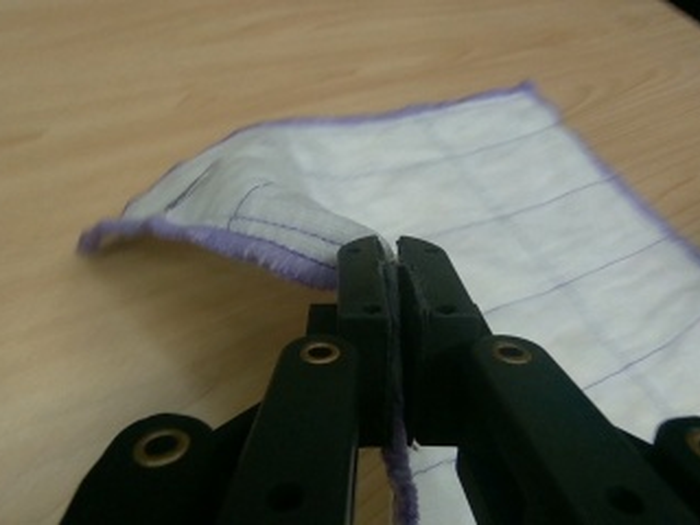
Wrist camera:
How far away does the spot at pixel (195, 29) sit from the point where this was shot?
roughly 28.2 centimeters
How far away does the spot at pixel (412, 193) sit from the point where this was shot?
roughly 23.9 centimeters
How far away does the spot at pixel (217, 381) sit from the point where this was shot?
roughly 16.5 centimeters
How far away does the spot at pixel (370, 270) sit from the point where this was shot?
roughly 9.2 centimeters
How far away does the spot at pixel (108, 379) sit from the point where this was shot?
roughly 15.8 centimeters
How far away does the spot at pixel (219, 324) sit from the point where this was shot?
roughly 17.7 centimeters
